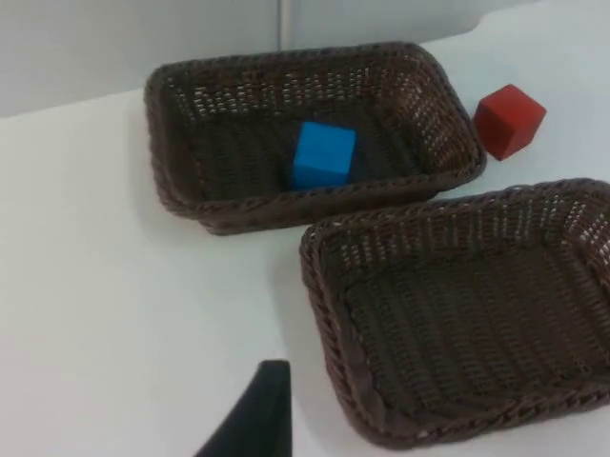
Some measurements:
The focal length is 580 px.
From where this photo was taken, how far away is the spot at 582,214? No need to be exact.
~524 mm.
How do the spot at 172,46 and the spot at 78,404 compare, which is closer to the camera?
The spot at 78,404.
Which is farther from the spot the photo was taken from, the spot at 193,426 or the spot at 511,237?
The spot at 511,237.
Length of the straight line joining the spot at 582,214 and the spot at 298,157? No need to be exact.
~257 mm.
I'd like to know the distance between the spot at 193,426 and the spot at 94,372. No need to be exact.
~90 mm.
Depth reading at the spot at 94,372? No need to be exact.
~457 mm.
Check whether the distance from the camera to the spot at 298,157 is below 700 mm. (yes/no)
Yes.
